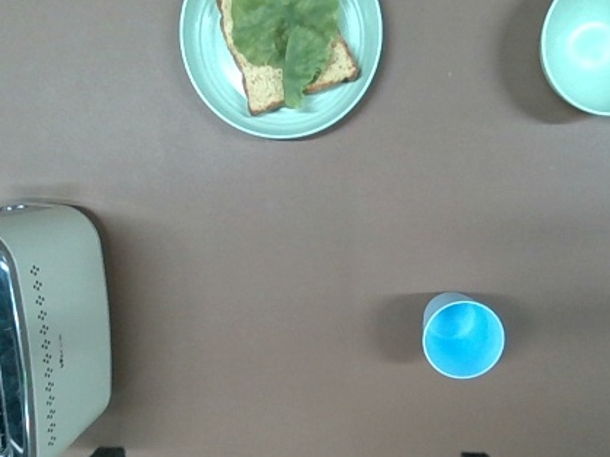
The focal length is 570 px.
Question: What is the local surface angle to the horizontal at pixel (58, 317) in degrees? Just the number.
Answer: 89

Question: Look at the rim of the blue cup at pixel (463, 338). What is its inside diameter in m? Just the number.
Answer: 0.069

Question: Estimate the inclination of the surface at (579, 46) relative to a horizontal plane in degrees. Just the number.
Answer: 7

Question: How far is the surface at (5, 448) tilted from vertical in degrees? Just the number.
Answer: 88

